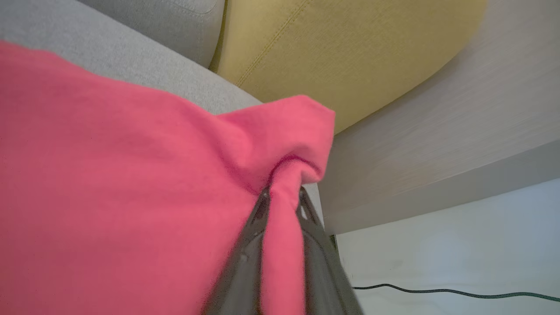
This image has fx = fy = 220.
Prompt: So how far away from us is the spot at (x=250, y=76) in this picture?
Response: About 14.8 inches

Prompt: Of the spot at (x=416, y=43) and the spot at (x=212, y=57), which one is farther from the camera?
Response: The spot at (x=212, y=57)

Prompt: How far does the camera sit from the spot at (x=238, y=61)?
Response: About 14.8 inches

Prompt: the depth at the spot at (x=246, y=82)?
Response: About 15.1 inches

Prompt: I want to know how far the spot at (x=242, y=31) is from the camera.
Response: About 14.4 inches

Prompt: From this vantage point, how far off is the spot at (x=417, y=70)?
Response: About 14.8 inches

